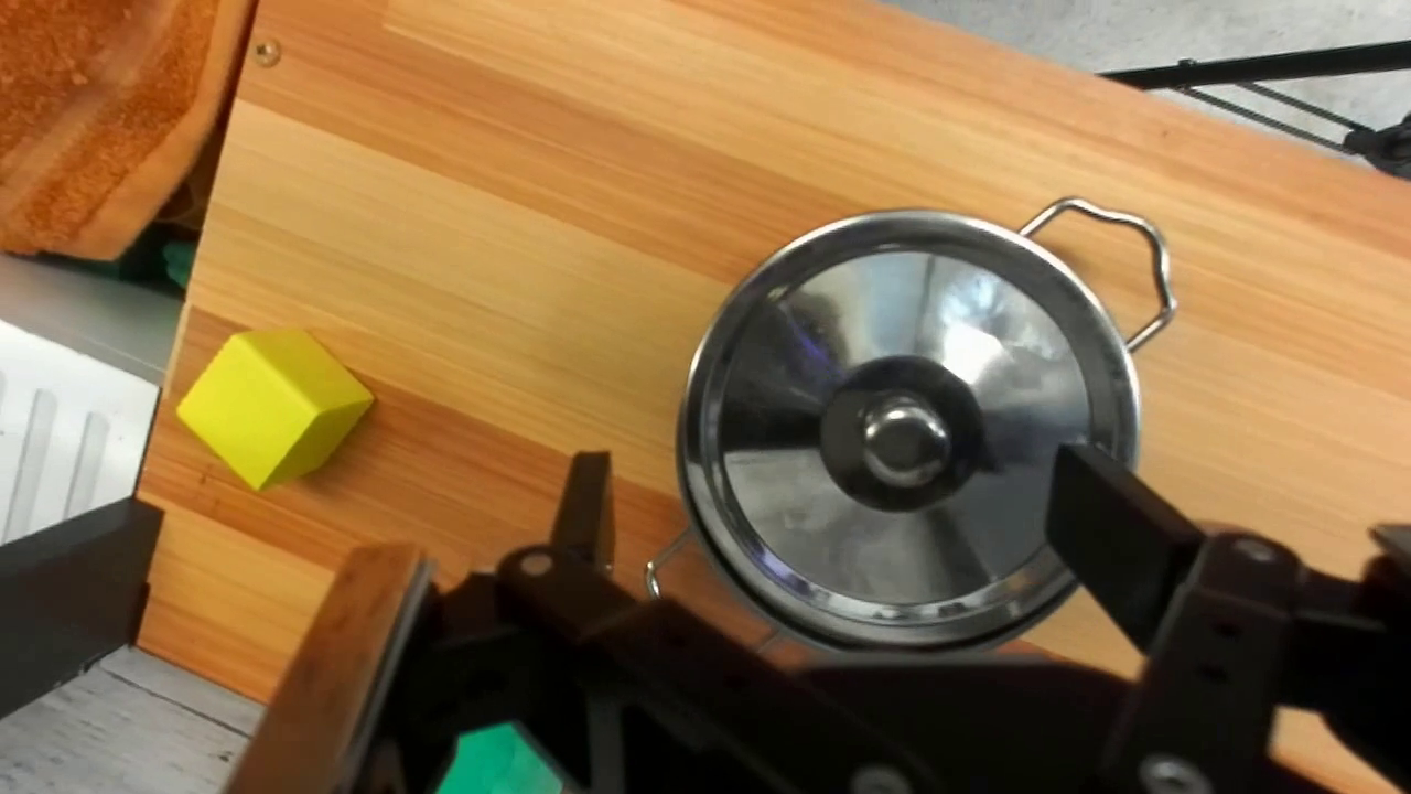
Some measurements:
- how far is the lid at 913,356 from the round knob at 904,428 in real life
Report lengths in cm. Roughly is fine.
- Roughly 2 centimeters.
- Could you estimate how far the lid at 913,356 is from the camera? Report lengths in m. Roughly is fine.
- Roughly 0.20 meters.
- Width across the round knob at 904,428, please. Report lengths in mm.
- Roughly 21 millimeters.
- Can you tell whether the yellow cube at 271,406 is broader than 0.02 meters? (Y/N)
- Y.
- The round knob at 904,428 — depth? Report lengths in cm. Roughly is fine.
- Roughly 20 centimeters.
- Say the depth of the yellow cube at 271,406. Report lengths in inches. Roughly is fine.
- Roughly 8 inches.
